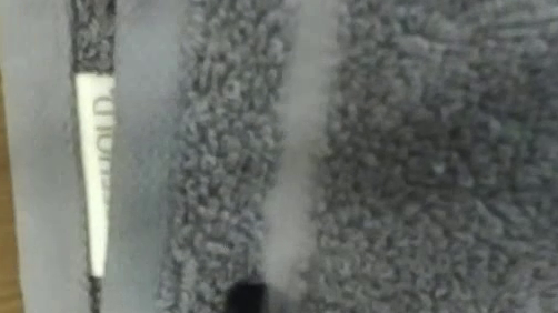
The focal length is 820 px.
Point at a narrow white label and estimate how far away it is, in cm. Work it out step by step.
Pixel: (92, 164)
Edges: (93, 73), (93, 278)
Apparent size = 278 - 73 = 205 px
Real size ~ 3.9 cm
Depth = focal length * real size / apparent size = 820 * 3.9 / 205 = 15.6 cm
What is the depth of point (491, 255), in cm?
15.8
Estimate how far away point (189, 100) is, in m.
0.147
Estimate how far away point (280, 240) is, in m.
0.155
